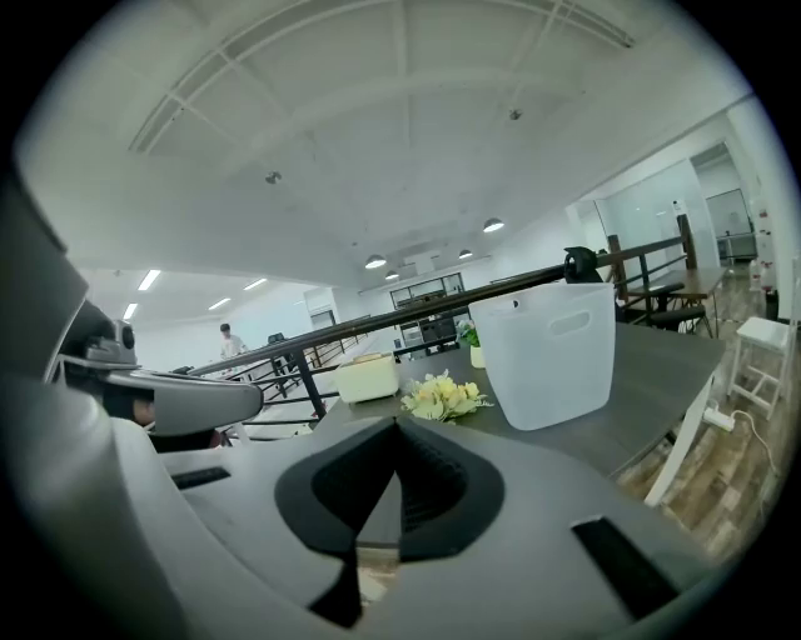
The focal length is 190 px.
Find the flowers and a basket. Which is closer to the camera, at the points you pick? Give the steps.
Flowers: pixel (442, 395), depth ≈ 38.3 cm
Basket: pixel (551, 355), depth ≈ 24.0 cm
Comparison: 24.0 < 38.3
Answer: basket
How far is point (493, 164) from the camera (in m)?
2.914
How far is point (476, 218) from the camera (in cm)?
498.2
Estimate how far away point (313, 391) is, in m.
1.106
